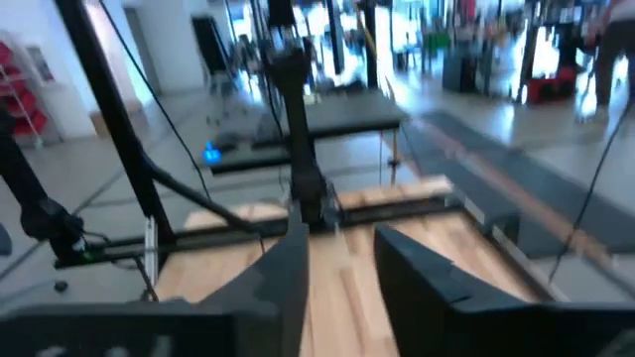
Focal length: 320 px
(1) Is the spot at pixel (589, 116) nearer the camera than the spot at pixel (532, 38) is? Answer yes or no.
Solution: yes
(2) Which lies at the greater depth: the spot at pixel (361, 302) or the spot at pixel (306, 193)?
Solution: The spot at pixel (306, 193) is further.
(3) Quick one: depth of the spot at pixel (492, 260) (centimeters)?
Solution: It's about 63.8 cm away.
